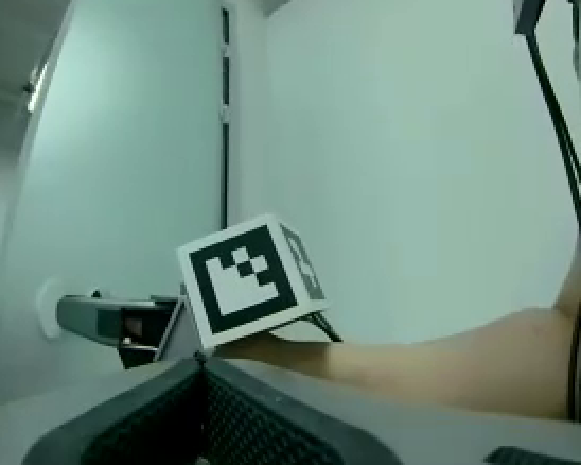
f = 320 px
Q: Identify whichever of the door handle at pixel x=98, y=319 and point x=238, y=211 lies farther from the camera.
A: point x=238, y=211
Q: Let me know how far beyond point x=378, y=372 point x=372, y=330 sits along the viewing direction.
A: 0.744 m
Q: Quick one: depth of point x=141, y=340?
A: 0.194 m
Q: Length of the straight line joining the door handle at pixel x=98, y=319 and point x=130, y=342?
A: 0.029 m
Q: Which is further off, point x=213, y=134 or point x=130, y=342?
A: point x=213, y=134
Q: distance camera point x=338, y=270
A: 1.051 m
